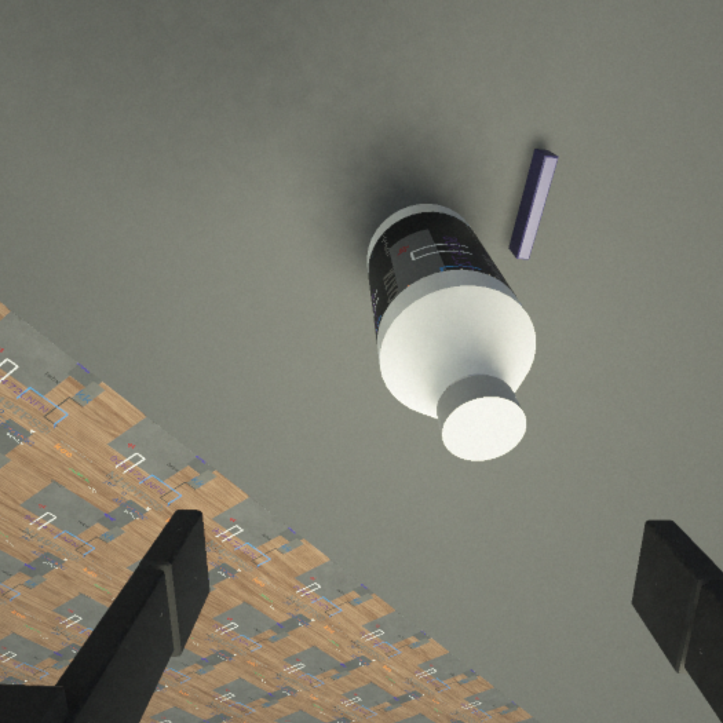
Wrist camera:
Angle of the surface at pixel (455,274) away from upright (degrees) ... 0
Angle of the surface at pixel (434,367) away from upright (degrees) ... 34
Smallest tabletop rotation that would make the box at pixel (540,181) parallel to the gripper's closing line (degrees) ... 84
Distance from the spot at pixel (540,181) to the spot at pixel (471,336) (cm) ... 12.8
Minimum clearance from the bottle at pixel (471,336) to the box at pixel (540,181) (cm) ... 1.9
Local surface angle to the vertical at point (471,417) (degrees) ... 90
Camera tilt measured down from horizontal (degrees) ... 56
